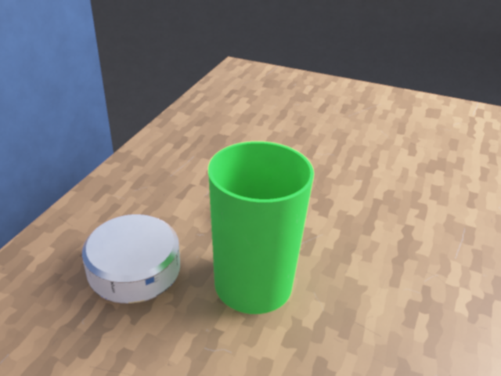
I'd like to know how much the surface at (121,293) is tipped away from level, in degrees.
90°

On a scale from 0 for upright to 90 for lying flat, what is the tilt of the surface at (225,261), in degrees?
2°

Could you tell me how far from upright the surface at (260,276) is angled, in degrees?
2°

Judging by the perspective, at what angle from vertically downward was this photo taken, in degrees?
53°

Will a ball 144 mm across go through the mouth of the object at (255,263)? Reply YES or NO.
NO

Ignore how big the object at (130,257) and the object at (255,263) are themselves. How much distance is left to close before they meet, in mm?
32 mm

